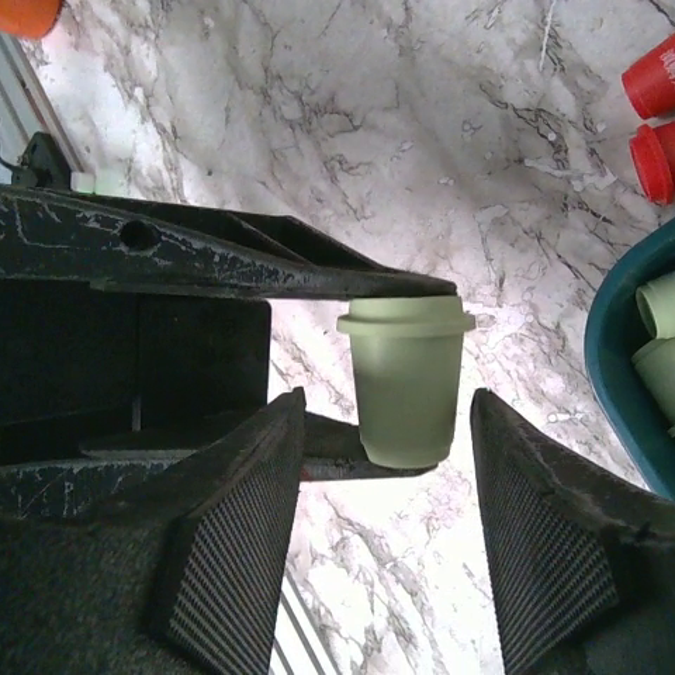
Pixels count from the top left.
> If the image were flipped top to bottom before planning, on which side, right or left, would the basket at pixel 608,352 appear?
right
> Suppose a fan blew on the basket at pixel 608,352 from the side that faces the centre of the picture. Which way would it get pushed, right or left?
right
